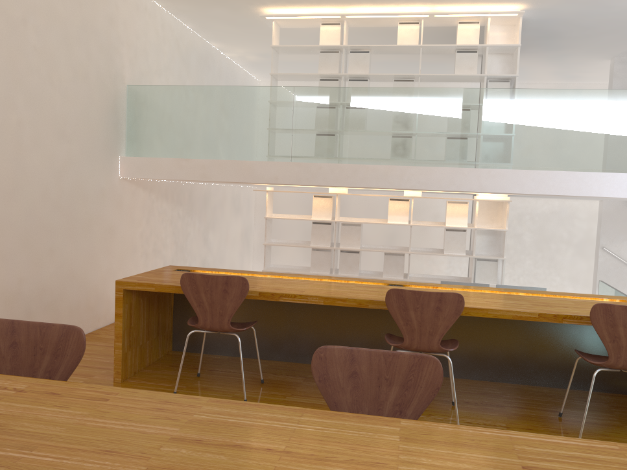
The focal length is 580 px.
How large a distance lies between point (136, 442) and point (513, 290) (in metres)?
2.90

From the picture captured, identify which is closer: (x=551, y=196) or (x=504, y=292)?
(x=504, y=292)

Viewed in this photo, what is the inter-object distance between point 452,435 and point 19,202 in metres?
4.23

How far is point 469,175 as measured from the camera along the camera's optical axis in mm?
5470

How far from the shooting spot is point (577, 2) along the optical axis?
6141 mm

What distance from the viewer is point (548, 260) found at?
10.5m

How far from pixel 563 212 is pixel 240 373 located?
27.8ft

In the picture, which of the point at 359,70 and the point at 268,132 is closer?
the point at 268,132

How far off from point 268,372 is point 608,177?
3.65 metres

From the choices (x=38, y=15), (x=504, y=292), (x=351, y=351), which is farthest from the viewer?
(x=38, y=15)

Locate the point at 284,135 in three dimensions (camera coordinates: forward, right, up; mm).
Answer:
(5863, -298, 1012)

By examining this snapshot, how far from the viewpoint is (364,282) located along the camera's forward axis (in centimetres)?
369

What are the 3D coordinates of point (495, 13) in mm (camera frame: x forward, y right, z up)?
(6370, 2003, 2440)

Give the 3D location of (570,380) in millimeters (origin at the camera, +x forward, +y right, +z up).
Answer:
(3098, 1379, -782)

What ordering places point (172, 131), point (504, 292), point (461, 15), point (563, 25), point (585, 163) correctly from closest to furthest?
point (504, 292) → point (585, 163) → point (172, 131) → point (461, 15) → point (563, 25)

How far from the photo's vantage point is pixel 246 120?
592 centimetres

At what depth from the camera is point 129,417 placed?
136cm

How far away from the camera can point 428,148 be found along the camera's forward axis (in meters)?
5.63

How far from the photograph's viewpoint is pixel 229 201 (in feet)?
32.2

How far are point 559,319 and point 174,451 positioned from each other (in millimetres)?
2297

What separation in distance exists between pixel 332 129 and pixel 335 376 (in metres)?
4.31

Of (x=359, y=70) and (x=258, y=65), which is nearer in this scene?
(x=359, y=70)

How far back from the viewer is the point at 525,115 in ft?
17.9
